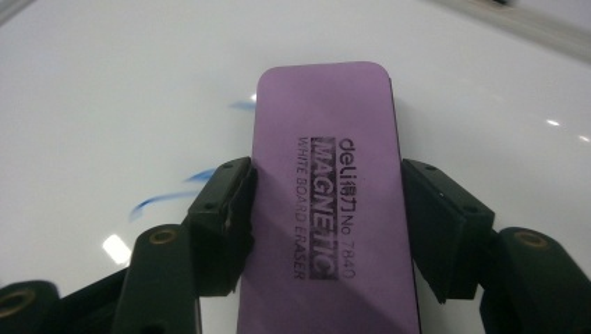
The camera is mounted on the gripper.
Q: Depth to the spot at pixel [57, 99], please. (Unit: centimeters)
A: about 16.5 cm
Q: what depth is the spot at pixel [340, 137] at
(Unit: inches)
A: about 3.6 in
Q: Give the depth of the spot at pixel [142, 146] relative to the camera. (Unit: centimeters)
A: about 14.6 cm
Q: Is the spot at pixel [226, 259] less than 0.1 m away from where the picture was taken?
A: yes
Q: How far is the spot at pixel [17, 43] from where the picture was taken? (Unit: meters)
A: about 0.186 m
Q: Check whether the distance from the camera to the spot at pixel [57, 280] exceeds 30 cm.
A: no
